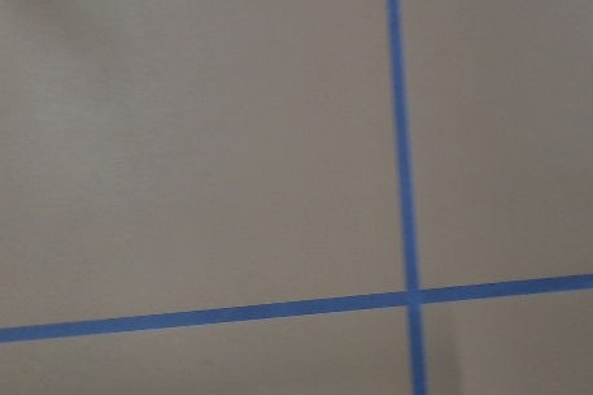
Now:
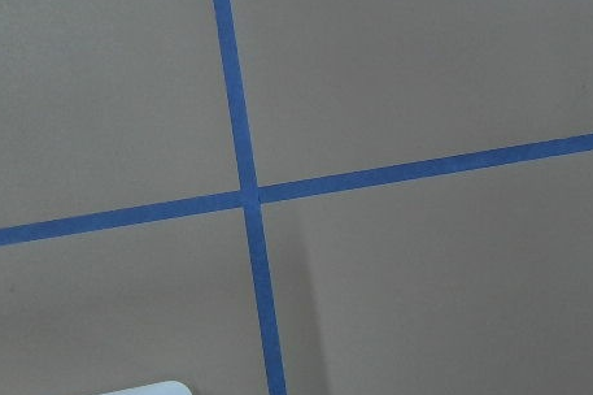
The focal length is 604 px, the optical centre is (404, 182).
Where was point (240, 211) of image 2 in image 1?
[404, 308]
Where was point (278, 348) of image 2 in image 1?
out of view
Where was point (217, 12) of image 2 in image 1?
[395, 145]
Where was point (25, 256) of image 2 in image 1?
[224, 334]
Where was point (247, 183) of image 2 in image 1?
[411, 286]
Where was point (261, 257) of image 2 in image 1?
[419, 351]
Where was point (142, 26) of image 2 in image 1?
[335, 153]
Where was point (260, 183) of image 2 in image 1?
[422, 286]
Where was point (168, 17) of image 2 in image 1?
[356, 147]
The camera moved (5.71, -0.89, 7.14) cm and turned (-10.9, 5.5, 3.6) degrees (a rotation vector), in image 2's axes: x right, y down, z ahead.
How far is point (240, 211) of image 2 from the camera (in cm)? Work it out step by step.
Same point in image 1: (404, 308)
Lens distortion: small
Corrected for the turn = (404, 308) rotated by (10.9, -5.5, -3.6) degrees = (351, 193)
Shift in x = 351 - 240 = 111 px
Pixels from centre = 351 - 404 = -53 px
Depth = (focal length · move right - pixels from centre · move ahead) / shift = (604 · 5.71 - (-53) · 7.14) / 111 = (3448.84 - (-378.42)) / 111 = 3827.26 / 111 = 34.5 cm
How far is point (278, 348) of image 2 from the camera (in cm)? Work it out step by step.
Same point in image 1: out of view, so can't triangulate
Depth by eye ≈ 34.6 cm
